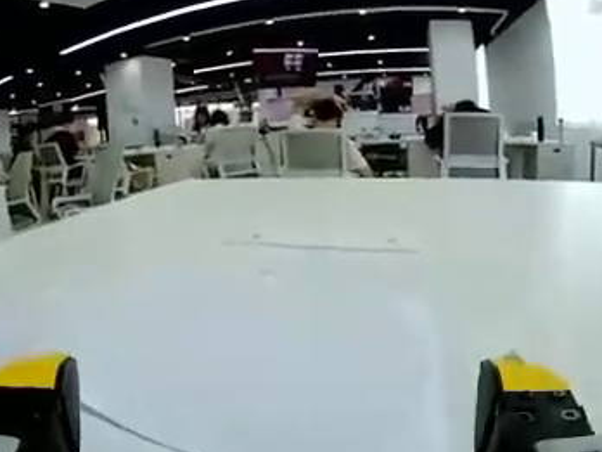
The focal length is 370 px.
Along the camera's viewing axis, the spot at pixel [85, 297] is 359 millimetres out.
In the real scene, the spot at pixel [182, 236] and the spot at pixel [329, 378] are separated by 413 millimetres, point to point.
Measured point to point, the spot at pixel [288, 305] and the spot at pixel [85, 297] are 232 millimetres apart.
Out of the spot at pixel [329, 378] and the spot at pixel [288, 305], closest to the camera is the spot at pixel [329, 378].
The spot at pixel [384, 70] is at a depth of 5780 millimetres.
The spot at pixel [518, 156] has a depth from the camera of 3096 millimetres.
